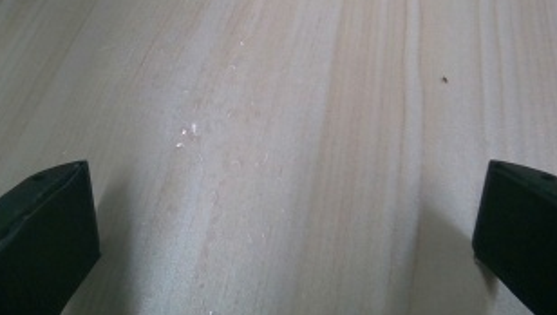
Euclidean the spot at pixel [259, 181]–the spot at pixel [317, 89] (cm) = 3.5
range to the spot at pixel [223, 149] (cm) = 10.9
Euclidean distance the spot at pixel [223, 149] to the spot at pixel [22, 109] (cm) = 6.1
